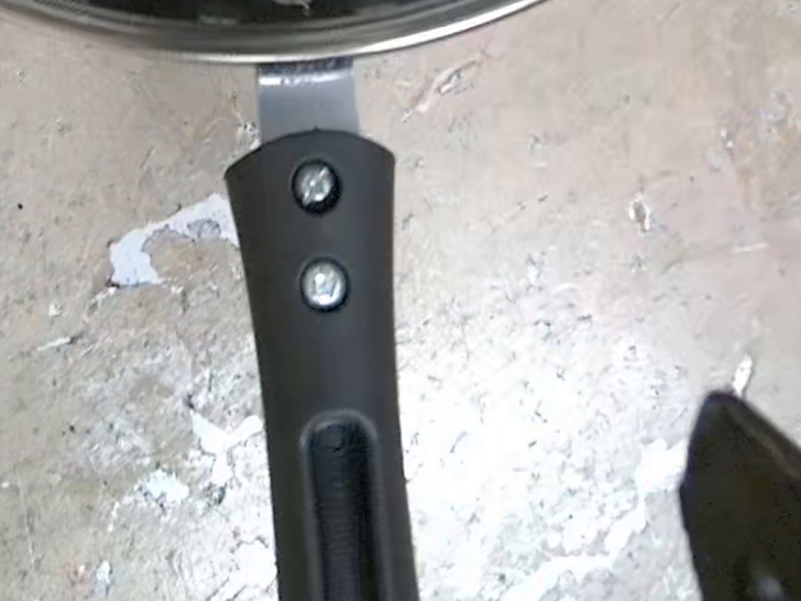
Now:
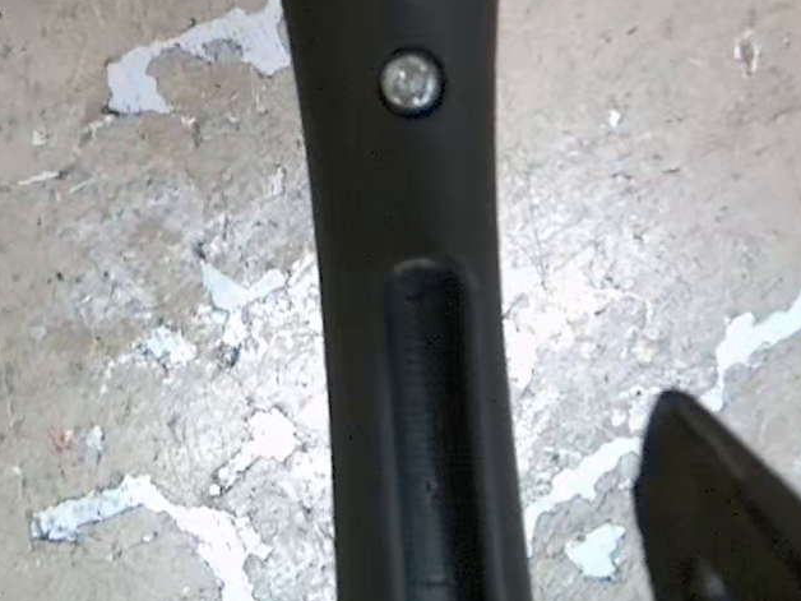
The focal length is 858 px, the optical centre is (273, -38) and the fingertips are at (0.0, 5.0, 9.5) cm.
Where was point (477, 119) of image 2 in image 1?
[376, 312]
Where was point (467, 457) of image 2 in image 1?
[376, 577]
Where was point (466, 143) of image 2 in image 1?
[368, 332]
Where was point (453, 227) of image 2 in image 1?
[361, 397]
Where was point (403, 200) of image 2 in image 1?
[323, 377]
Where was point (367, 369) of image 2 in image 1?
[300, 510]
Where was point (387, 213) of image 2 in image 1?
[312, 387]
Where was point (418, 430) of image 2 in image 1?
[339, 557]
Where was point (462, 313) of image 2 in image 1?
[368, 464]
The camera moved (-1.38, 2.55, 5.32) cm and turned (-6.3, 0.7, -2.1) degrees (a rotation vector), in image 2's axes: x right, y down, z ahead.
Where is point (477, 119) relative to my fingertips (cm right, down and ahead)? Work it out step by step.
Match in image 1: (376, 312)
Lens distortion: small
Corrected for the turn = (376, 312) rotated by (6.3, -0.7, 2.1) degrees = (351, 209)
Parallax in x = 351 − 477 = -126 px
Pixels from centre = 351 − 273 = 78 px
Depth = (focal length × move right − pixels from centre × move ahead) ÷ parallax = (858 × (-1.38) − 78 × 5.32) ÷ (-126) = (-1184.04 − 414.96) ÷ (-126) = -1599 ÷ (-126) = 12.7 cm
Right of the camera = (x − centre x) × depth ÷ focal length = (477 − 273) × 12.7 ÷ 858 = 3.0 cm
Down from the camera = (y − centre y) × depth ÷ focal length = (119 − (-38)) × 12.7 ÷ 858 = 2.3 cm
Offset = (right, down, depth) − fingertips = (3.0, 2.3, 12.7) − (0.0, 5.0, 9.5) = (3.0, -2.7, 3.2) cm
Between the fingers? no
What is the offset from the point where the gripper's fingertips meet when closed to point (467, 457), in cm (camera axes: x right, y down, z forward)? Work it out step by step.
Match in image 1: (376, 577)
Lens distortion: small
Corrected for the turn = (376, 577) rotated by (6.3, -0.7, 2.1) degrees = (339, 446)
Parallax in x = 339 − 467 = -128 px
Pixels from centre = 339 − 273 = 66 px
Depth = (focal length × move right − pixels from centre × move ahead) ÷ parallax = (858 × (-1.38) − 66 × 5.32) ÷ (-128) = (-1184.04 − 351.12) ÷ (-128) = -1535.16 ÷ (-128) = 12.0 cm
Right of the camera ≈ 2.7 cm
Down from the camera ≈ 6.5 cm
Offset = (right, down, depth) − fingertips = (2.7, 6.5, 12.0) − (0.0, 5.0, 9.5) = (2.7, 1.5, 2.5) cm
Between the fingers? no
